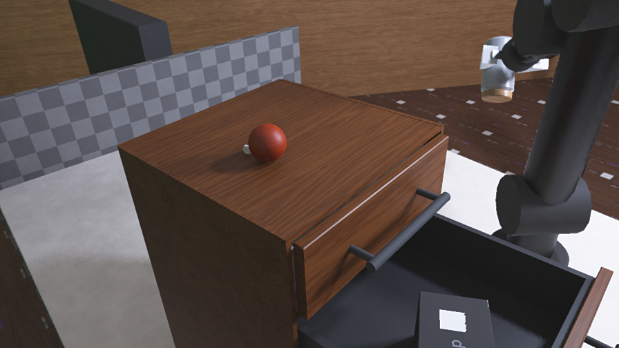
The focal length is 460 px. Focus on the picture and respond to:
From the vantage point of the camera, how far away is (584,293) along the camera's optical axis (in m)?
0.47

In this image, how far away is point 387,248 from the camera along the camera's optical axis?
0.43 m

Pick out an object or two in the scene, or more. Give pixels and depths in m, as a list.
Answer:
- ball (267,142): 0.459 m
- jar (497,77): 0.950 m

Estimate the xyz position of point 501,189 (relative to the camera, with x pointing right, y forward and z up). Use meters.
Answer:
(0.352, 0.844, -0.029)

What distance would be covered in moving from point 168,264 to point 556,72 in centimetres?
60.6

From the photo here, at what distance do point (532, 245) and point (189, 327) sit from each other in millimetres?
598

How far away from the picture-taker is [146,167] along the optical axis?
497mm

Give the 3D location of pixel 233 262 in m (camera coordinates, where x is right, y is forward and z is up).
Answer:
(-0.075, 0.454, -0.088)

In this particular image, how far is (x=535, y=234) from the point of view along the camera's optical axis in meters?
0.81

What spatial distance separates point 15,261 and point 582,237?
2.25m

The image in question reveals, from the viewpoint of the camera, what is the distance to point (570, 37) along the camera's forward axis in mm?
633

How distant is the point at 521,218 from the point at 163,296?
1.912 ft

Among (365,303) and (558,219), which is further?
(558,219)

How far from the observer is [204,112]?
60.0 centimetres

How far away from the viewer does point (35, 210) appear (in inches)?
43.19

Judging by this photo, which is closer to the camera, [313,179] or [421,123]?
[313,179]

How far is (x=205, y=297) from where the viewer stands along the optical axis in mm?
541
